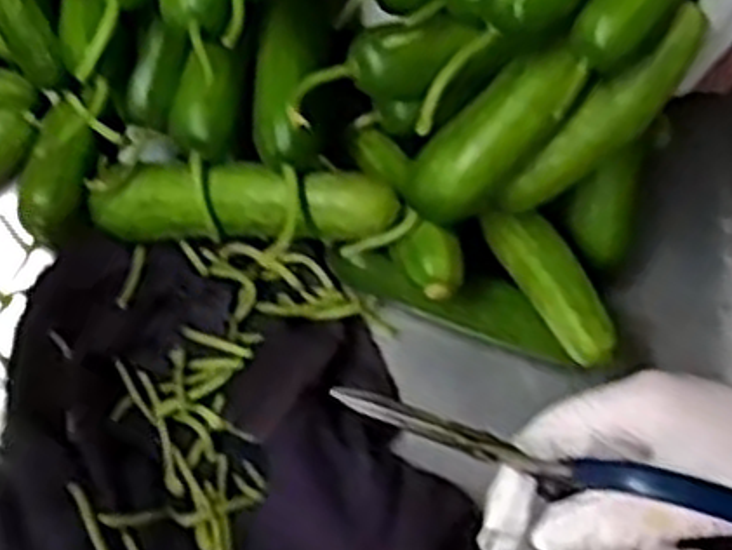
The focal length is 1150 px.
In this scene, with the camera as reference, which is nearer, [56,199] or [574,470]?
[574,470]

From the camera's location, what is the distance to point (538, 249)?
50.9 centimetres

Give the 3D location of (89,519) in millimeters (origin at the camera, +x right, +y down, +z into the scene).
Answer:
(-119, 105, 493)

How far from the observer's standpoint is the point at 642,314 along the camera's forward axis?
55.2 cm

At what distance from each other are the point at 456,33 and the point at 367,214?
0.273 ft

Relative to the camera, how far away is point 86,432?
1.659ft

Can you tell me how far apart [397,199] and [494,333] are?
0.263 feet

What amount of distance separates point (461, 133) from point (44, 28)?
199 mm

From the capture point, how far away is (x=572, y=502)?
0.426 meters

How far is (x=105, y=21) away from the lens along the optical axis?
1.596ft

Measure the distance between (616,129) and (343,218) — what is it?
0.116 metres

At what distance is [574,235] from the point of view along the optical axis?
0.530m

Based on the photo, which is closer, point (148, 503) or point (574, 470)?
point (574, 470)

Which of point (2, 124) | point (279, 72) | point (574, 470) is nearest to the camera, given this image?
point (574, 470)

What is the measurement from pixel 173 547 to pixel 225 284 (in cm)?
11.7

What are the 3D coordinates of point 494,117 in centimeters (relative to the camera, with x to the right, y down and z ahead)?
(5.1, -6.3, 46.5)

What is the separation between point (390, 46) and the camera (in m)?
0.472

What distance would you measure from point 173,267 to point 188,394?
5.9cm

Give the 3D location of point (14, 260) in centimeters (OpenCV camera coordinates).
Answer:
(-16.9, -0.7, 54.3)

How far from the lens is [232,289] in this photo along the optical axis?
52.0cm

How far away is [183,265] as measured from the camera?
52.8cm

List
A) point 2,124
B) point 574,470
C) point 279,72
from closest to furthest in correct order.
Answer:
point 574,470 < point 279,72 < point 2,124

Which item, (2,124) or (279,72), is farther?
(2,124)
